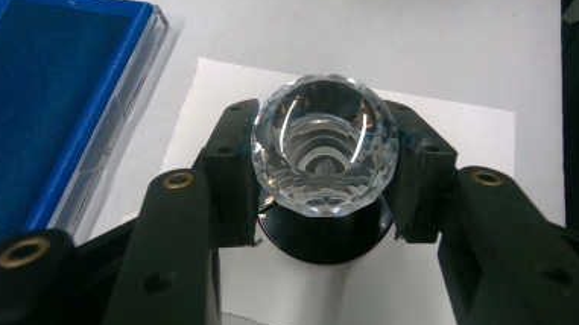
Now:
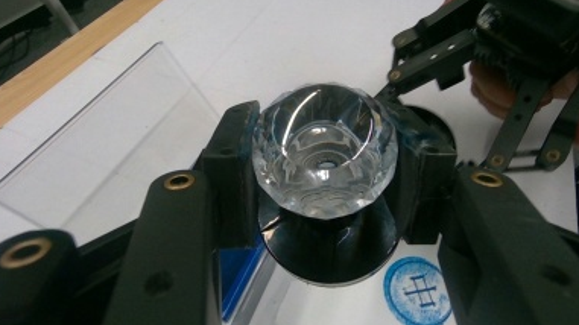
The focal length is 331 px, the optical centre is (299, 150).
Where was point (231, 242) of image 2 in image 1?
on the gripper
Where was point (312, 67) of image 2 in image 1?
out of view
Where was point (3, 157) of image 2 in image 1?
out of view
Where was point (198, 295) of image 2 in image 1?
on the gripper
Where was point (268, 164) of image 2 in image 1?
moved
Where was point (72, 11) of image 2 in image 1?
out of view
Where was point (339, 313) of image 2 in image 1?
hidden
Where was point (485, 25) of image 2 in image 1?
out of view
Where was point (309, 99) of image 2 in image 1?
moved
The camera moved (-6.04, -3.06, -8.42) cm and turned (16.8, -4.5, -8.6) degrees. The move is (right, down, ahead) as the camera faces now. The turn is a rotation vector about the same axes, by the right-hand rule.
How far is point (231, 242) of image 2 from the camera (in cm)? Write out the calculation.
In image 1: it moves with the camera, so can't triangulate
Depth by eye ≈ 8.8 cm
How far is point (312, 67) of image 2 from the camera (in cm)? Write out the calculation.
In image 1: out of view, so can't triangulate
Depth by eye ≈ 34.8 cm
